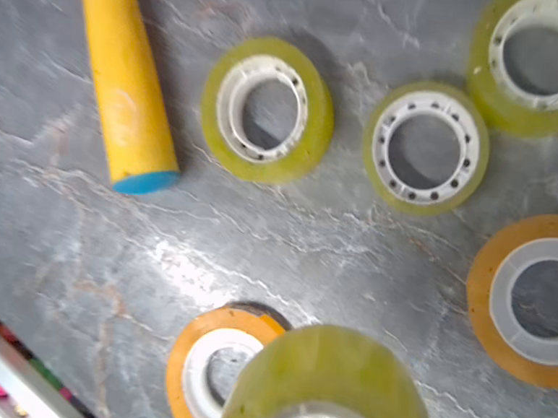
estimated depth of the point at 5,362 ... 226 millimeters
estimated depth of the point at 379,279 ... 180 millimeters
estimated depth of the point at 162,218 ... 205 millimeters
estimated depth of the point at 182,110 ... 204 millimeters
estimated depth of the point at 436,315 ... 174 millimeters
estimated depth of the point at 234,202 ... 196 millimeters
